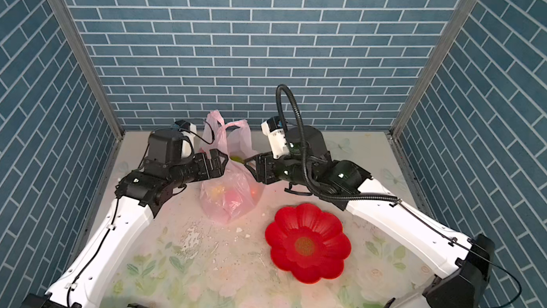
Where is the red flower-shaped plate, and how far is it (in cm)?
(309, 243), 92.3 cm
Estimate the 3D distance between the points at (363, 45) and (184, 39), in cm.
59.6
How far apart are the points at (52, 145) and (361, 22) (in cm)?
100.8
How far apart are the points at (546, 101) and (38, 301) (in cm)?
102.8
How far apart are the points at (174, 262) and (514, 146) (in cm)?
95.9
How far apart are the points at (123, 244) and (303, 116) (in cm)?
91.4
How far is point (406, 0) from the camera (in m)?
0.867
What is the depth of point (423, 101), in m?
1.106
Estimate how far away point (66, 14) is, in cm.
87.1
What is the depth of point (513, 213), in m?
0.722
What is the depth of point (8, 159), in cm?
68.9
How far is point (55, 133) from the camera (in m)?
0.866
